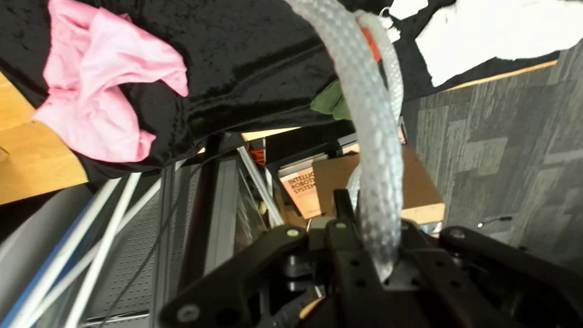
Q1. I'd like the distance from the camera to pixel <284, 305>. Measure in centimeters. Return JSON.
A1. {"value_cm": 11.9}

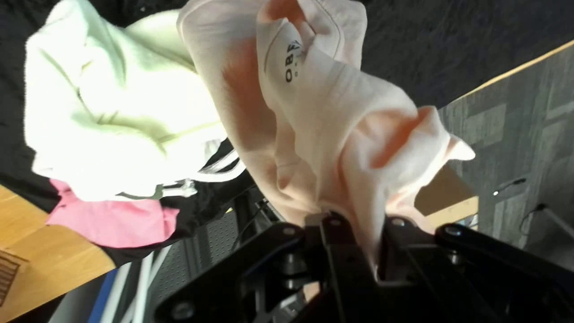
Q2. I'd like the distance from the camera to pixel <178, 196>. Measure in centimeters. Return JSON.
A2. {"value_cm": 53.3}

